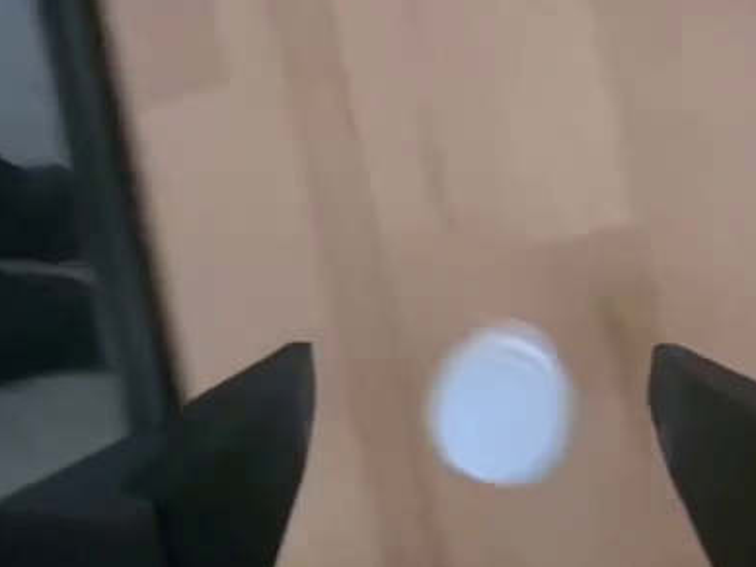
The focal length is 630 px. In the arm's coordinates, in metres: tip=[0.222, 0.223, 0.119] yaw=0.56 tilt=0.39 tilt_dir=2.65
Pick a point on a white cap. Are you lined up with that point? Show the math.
White cap: pixel (495, 402)
Where the gripper would land: (529, 308)
Offset right in the picture ~ -0.007 m
Offset up in the picture ~ -0.023 m
Picture right, in the arm's axes = (cos(yaw), sin(yaw)) = (cos(0.56), sin(0.56)) = (0.847, 0.531)
Picture up, in the arm's axes = (-sin(yaw), cos(yaw)) = (-0.531, 0.847)
Move = offset right * picture right + offset up * picture up = -0.007 * (0.847, 0.531) + (-0.023) * (-0.531, 0.847) = (0.006, -0.023) m
Goal = tip + move = (0.222, 0.223) + (0.006, -0.023) = (0.228, 0.200) m
Length of the move = sqrt(0.006**2 + (-0.023)**2) = 0.024 m
Lined up (within 0.02 m)? 0.024 >= 0.02, so no
